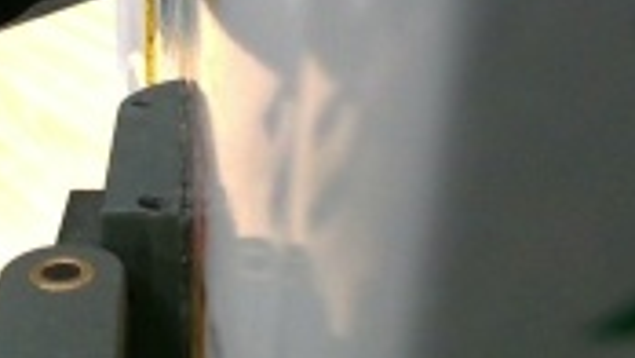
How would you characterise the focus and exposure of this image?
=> The image is largely blurred, and the upper left area is overexposed.
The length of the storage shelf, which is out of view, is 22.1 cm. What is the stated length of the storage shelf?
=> 22.1 cm
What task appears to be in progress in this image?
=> The gripper appears to be positioned against or near a shiny surface, although the exact task is unclear.
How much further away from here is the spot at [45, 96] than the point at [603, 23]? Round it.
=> 49 cm
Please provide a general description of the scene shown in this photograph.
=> A dark grey mechanical part, which appears to belong to the gripper, is visible at the left, with a brass-coloured ring around a hole near the bottom. A blurred, pale, shiny surface with soft reflections fills the middle, and a plain dark grey area occupies the right. A very bright, pale yellow area lies behind the gripper at the upper left.
